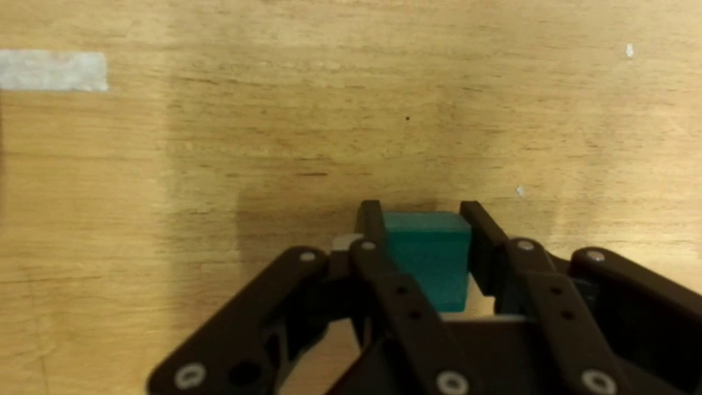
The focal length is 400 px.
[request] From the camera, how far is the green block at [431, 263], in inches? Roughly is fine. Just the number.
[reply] 6
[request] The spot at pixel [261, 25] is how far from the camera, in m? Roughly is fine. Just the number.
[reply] 0.14
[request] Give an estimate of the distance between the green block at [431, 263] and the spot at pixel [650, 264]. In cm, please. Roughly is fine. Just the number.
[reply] 13
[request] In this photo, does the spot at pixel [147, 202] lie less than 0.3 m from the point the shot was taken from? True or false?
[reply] true
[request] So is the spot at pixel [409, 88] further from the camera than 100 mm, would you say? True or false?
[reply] true
